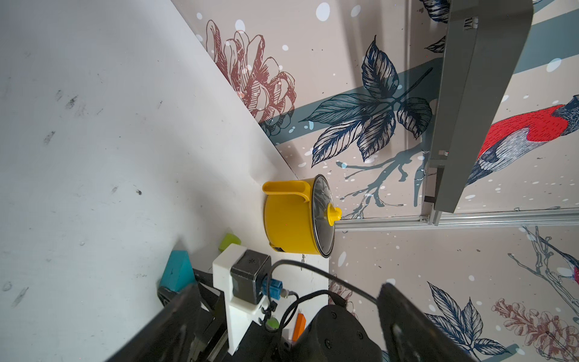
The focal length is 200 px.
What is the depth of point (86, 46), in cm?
20.7
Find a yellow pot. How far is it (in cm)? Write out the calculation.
Position in the image: (300, 214)
Opposite edges: (264, 219), (341, 215)
Span in the image = sqrt((341 - 264)^2 + (219 - 215)^2) = 77 px
True span ≈ 17.0 cm
Depth = focal length * true span / span in the image = 200 * 17.0 / 77 = 44.2 cm
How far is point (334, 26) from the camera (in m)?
0.34
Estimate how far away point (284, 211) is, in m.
0.43
